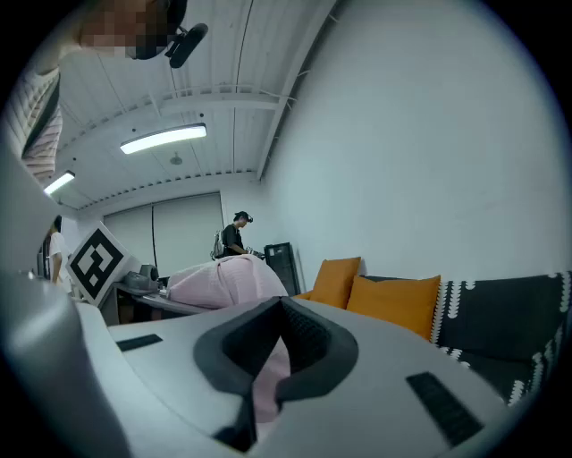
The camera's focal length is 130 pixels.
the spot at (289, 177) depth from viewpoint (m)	1.86
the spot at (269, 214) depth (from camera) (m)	2.90
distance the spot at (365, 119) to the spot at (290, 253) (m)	1.73
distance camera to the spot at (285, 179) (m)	1.98
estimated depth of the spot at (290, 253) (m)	1.93
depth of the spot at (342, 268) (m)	0.95
